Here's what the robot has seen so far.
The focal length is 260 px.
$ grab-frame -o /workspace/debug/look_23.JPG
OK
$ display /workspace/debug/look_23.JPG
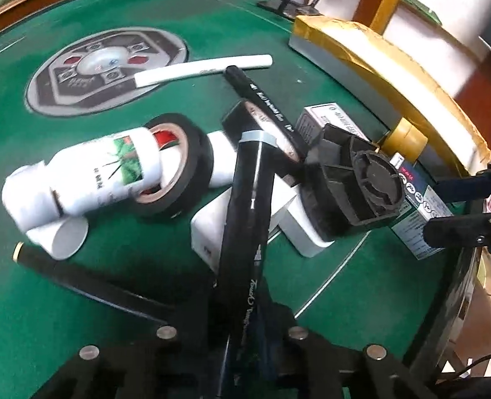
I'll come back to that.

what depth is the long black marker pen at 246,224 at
10.2 cm.
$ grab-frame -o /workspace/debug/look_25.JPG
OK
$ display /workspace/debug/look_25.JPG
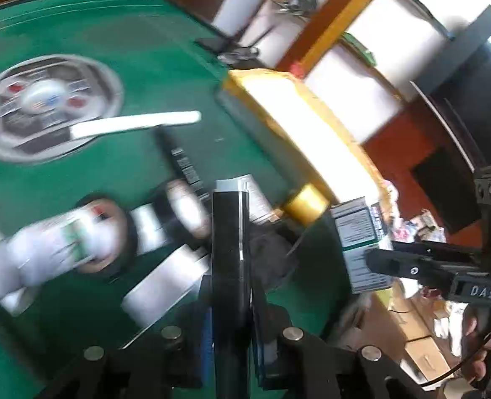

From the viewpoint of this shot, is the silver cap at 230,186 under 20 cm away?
Yes.
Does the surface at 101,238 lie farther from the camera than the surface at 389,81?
No.
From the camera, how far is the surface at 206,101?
33.1 cm.
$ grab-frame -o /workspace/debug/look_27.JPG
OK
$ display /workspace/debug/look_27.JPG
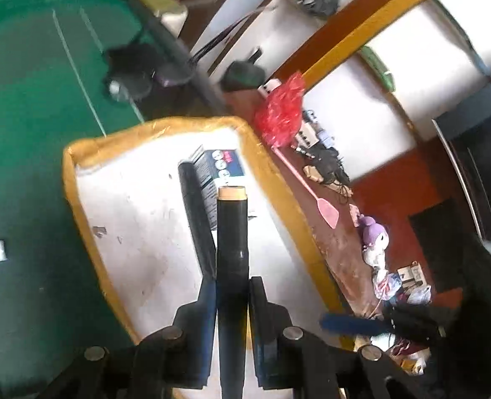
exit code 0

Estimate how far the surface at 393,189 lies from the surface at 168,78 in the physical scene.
117.1 cm.
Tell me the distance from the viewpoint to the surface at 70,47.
21.6 cm.
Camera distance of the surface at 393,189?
111.2 cm.
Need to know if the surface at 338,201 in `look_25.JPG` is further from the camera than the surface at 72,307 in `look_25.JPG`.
Yes.
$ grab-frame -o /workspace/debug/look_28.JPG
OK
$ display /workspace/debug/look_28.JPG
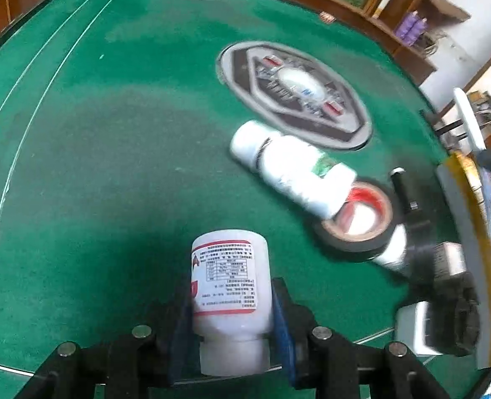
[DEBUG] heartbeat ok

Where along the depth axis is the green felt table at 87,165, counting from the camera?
14.2 cm.
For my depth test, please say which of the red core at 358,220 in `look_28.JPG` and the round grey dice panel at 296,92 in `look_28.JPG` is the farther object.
The round grey dice panel.
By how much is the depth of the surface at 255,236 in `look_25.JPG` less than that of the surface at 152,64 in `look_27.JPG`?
7.6 cm.
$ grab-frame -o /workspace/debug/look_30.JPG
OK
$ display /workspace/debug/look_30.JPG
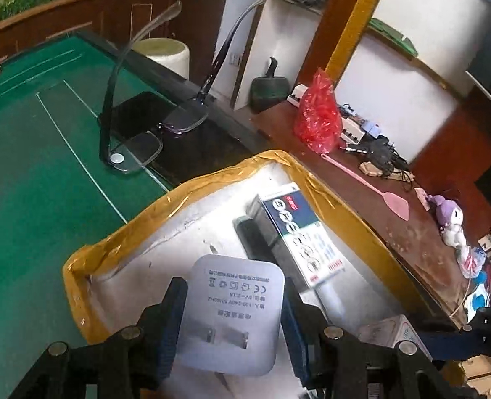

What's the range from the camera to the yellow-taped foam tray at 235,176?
19.6 cm.
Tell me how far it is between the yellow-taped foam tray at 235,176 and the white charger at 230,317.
12.1 cm.
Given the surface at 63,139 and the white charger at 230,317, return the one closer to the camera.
The white charger at 230,317.
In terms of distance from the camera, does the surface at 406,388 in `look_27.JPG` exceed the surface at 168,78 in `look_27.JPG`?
No.
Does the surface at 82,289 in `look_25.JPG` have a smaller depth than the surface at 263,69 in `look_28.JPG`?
Yes.
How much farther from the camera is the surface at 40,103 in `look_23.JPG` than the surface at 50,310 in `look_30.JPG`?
5.1 cm.
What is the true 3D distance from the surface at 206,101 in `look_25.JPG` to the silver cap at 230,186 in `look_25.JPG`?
25.9 cm.
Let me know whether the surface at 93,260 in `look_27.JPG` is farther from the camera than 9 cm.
Yes.
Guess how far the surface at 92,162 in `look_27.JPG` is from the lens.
16.1 cm.
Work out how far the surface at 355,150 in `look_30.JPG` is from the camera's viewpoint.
98.4 cm.
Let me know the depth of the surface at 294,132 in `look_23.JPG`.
19.0 cm.
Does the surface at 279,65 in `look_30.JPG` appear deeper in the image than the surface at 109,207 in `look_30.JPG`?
Yes.
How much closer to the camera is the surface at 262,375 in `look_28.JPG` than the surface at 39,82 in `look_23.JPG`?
8.0 cm.
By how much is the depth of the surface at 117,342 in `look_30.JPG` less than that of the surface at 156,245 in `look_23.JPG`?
7.8 cm.
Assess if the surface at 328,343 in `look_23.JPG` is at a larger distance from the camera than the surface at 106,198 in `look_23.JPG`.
No.
